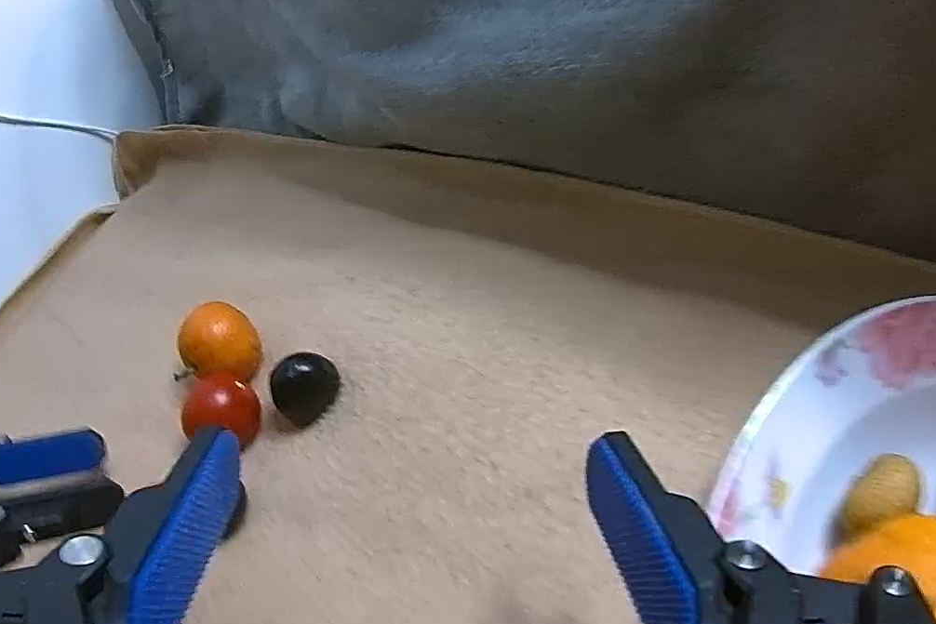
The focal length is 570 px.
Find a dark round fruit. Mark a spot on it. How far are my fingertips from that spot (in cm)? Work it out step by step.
Where the fingertips would meet: at (411, 447), depth ≈ 12.9 cm
Dark round fruit: at (301, 382), depth ≈ 20.7 cm
Ahead = object depth − fingertip depth = 20.7 − 12.9 = 7.8 cm
Right of the fingertips ≈ -4.0 cm
Down from the fingertips ≈ -0.2 cm
Total distance = √(ahead² + right² + down²) = √(7.8² + (-4.0)² + (-0.2)²) = 8.8 cm
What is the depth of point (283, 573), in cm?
17.7
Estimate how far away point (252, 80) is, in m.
0.334
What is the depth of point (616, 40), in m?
0.156
